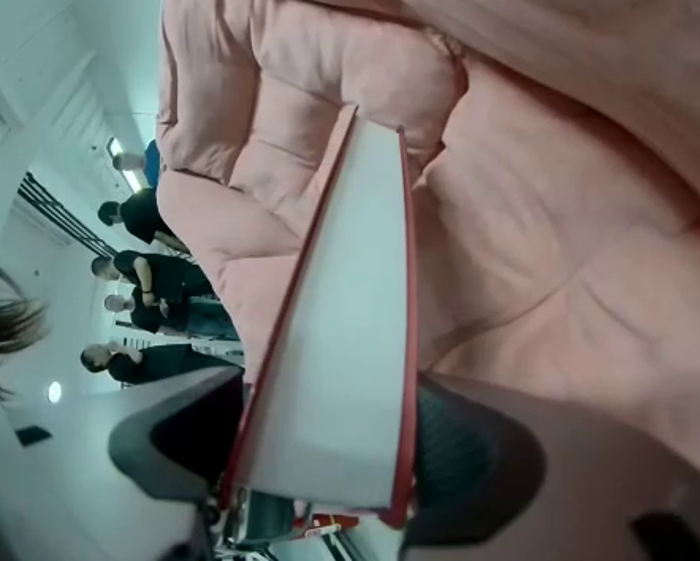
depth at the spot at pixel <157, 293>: 1482 millimetres
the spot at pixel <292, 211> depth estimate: 376 millimetres
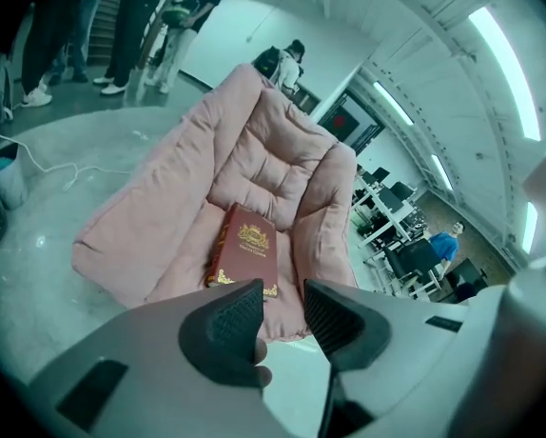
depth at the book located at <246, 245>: 392 millimetres
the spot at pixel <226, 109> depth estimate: 341 millimetres
